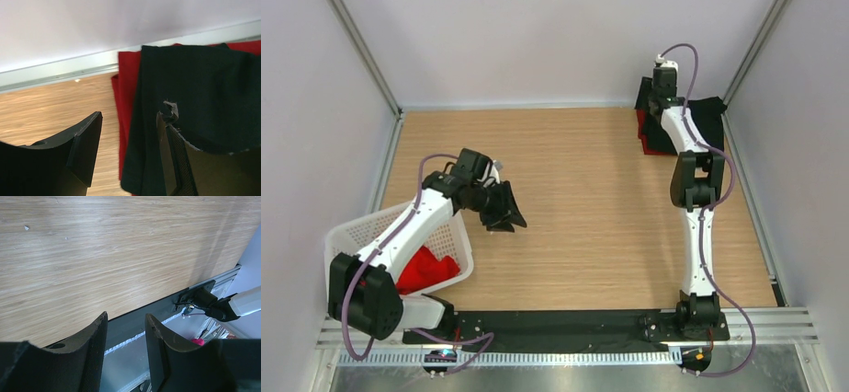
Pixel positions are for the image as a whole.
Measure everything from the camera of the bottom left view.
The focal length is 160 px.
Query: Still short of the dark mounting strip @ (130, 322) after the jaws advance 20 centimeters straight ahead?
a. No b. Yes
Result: a. No
